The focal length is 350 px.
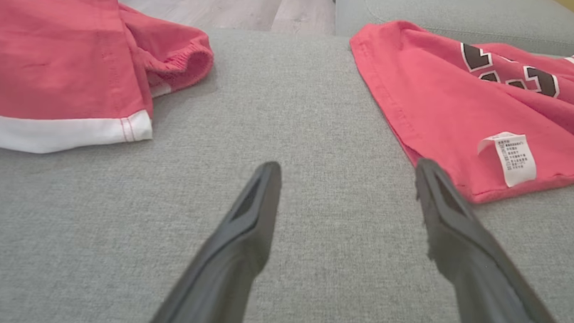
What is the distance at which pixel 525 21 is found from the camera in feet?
2.04

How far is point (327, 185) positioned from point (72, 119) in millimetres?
176

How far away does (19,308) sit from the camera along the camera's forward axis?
18.8cm

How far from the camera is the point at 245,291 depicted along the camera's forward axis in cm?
8.1

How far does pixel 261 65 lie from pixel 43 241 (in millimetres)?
233

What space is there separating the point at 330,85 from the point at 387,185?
135 millimetres

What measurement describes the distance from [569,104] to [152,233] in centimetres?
31.8

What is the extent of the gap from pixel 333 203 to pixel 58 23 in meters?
0.23

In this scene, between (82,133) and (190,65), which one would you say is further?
(190,65)

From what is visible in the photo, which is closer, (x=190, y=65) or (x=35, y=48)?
(x=35, y=48)

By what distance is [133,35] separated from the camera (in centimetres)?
30.4

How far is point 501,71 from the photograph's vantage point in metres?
0.31

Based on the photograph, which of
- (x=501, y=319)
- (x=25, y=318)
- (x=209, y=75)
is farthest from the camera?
(x=209, y=75)

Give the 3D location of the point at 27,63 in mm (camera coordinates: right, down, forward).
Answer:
(-168, -64, 248)

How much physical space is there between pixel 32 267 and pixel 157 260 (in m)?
0.06

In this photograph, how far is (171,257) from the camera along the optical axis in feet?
0.66

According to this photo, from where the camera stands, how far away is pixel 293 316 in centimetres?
17.8

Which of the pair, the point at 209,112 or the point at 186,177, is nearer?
the point at 186,177

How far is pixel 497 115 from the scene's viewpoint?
0.27 m

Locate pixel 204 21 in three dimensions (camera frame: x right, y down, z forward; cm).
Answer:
(-34.6, -59.2, 150.5)

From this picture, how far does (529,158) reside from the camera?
0.703ft

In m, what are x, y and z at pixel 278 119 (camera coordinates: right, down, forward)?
(-0.006, -0.034, 0.286)

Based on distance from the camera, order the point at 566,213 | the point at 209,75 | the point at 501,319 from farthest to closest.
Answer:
the point at 209,75 → the point at 566,213 → the point at 501,319
